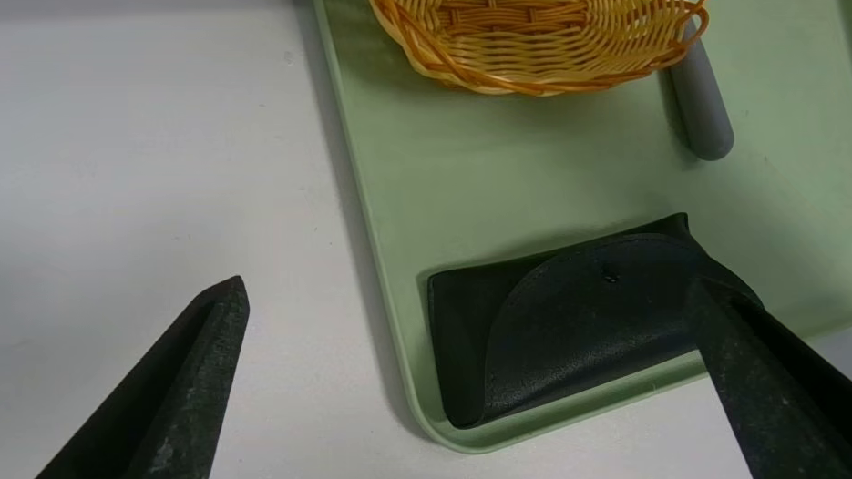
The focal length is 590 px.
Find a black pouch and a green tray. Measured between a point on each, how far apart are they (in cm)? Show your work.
Black pouch: at (559, 320), depth ≈ 26.4 cm
Green tray: at (506, 176), depth ≈ 30.2 cm
Difference in the image plane ≈ 7.5 cm
Depth difference = 30.2 - 26.4 = 3.8 cm
Total distance = sqrt(difference in the image plane^2 + depth difference^2) = sqrt(7.5^2 + 3.8^2) = 8.4 cm
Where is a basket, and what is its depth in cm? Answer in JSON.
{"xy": [497, 39], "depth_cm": 29.3}
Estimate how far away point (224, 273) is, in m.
0.255
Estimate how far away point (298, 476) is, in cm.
25.9
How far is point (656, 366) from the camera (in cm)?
32.1
